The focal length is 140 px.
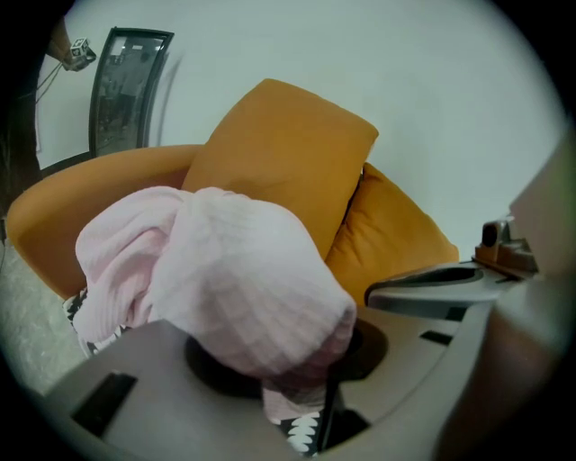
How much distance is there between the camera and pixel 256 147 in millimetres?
209

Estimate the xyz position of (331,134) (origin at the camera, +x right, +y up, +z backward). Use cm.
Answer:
(9.0, 20.1, -24.0)

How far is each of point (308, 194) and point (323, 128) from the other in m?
0.161

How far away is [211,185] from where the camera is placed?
199 mm

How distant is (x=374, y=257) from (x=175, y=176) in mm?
427

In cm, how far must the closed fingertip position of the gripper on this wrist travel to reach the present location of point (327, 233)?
15.2

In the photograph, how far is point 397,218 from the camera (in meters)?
0.246

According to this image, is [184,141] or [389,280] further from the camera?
[184,141]

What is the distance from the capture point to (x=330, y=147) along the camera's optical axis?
0.234 meters

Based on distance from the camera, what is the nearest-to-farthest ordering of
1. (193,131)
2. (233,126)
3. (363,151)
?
(233,126) → (363,151) → (193,131)

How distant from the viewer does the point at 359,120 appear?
27.6 centimetres

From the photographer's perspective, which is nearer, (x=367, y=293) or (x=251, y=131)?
(x=367, y=293)

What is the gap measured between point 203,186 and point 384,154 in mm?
526

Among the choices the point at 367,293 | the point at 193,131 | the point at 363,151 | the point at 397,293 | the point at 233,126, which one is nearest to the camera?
the point at 397,293

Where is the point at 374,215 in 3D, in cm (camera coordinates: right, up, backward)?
(18.5, 3.3, -26.0)

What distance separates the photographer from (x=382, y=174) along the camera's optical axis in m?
0.277

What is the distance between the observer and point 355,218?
0.282m

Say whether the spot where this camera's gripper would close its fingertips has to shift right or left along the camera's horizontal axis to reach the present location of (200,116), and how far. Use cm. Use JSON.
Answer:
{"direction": "left", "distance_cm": 42.3}

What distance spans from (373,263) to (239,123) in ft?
1.236

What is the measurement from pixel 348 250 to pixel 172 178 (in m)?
0.383

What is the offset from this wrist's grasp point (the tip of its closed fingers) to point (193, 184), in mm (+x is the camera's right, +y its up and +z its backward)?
(-172, 135, -92)

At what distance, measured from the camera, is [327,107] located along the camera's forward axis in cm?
25.9

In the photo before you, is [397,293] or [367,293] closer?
[397,293]

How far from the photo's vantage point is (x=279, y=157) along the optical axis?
0.701 ft

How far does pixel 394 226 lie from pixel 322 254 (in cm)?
16.9

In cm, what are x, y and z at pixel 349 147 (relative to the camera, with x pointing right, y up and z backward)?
(12.9, 17.7, -24.5)

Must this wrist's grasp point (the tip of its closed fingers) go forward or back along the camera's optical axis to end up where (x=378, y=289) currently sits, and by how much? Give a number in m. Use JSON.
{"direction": "back", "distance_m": 0.032}
